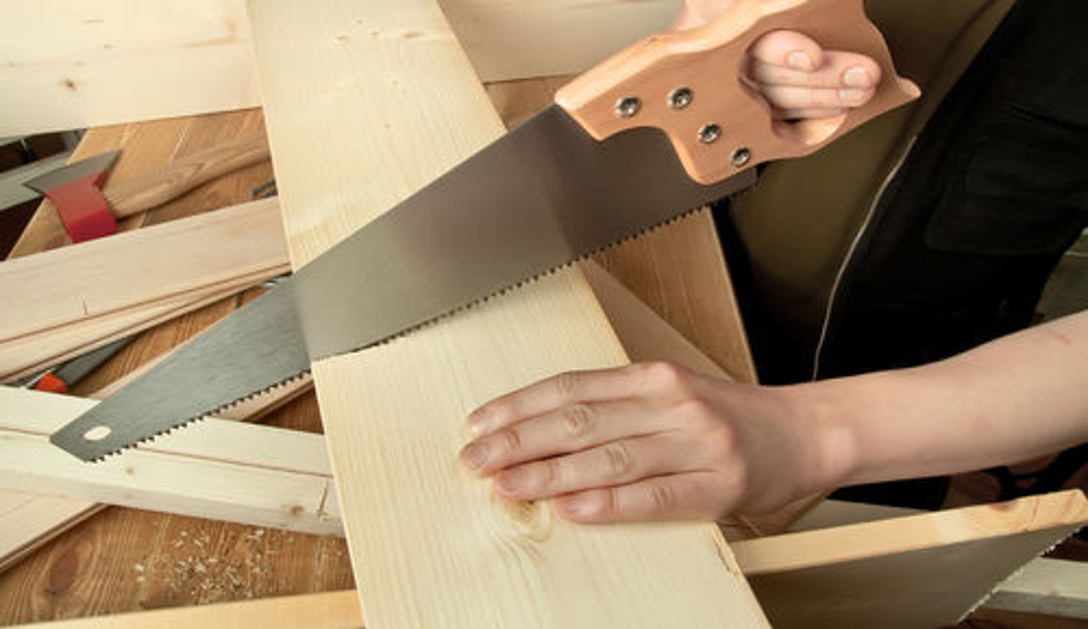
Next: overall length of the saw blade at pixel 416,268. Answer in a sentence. The real-world length of the saw blade at pixel 416,268 comes to approximately 0.370 metres.
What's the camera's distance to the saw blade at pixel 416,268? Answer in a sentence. Measured from the camera, the saw blade at pixel 416,268 is 0.482 metres away.
